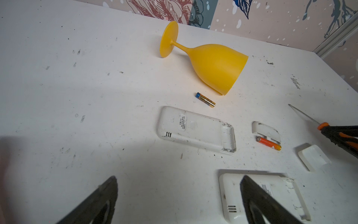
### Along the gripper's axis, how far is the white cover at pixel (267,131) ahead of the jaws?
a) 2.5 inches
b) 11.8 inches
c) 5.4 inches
c) 5.4 inches

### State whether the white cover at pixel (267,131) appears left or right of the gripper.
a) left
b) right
b) right

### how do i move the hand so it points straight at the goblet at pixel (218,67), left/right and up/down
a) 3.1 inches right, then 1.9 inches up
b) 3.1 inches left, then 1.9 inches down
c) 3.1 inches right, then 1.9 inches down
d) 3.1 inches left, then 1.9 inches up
a) 3.1 inches right, then 1.9 inches up

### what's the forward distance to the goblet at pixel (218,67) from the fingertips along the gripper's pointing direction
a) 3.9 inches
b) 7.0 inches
b) 7.0 inches

